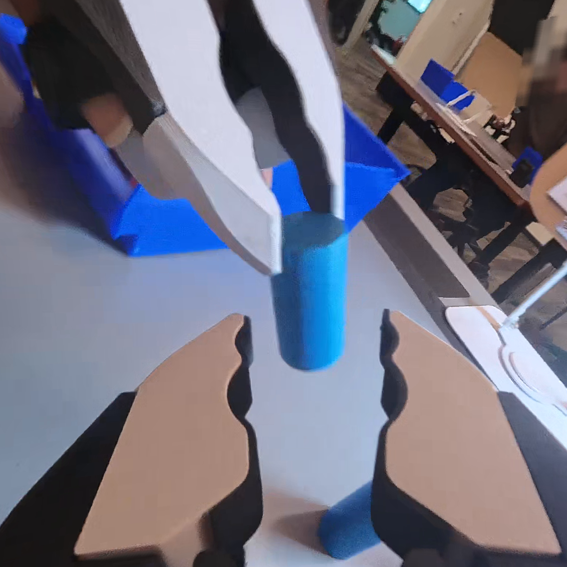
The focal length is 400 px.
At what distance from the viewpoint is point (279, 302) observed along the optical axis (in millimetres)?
155

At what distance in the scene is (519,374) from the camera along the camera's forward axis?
0.446 m

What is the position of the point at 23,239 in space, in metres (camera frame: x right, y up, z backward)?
(-0.161, 0.024, -0.278)

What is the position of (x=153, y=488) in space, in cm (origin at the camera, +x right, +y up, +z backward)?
(-2.2, -3.6, -6.8)

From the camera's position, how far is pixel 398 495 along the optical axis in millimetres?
63

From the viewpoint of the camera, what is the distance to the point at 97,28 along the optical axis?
0.109 metres

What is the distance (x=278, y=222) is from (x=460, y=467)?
0.296ft

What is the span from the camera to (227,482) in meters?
0.068

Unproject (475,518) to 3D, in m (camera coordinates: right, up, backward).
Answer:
(0.031, -0.038, -0.058)

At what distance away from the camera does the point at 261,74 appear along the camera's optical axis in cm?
15.5

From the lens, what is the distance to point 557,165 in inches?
16.60

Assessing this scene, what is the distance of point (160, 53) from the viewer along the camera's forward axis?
11.7 centimetres

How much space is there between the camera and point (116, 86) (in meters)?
0.117

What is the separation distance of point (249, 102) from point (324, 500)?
8.54 inches
